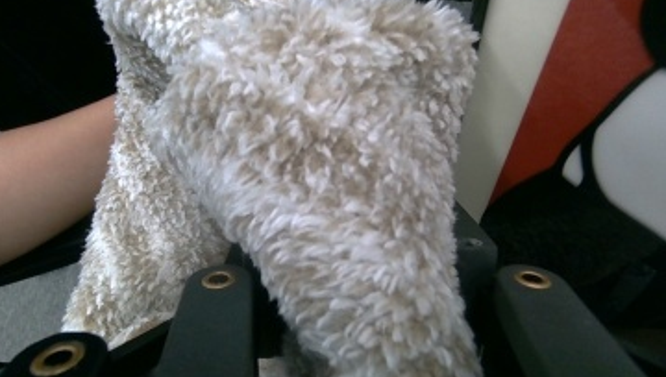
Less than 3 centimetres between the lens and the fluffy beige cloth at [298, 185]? no
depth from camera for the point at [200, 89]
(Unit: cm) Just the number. 7.6
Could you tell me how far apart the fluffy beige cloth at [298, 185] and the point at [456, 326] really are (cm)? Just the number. 3.6
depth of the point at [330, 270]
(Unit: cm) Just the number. 6.8
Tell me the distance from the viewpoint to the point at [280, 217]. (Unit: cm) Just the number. 7.1
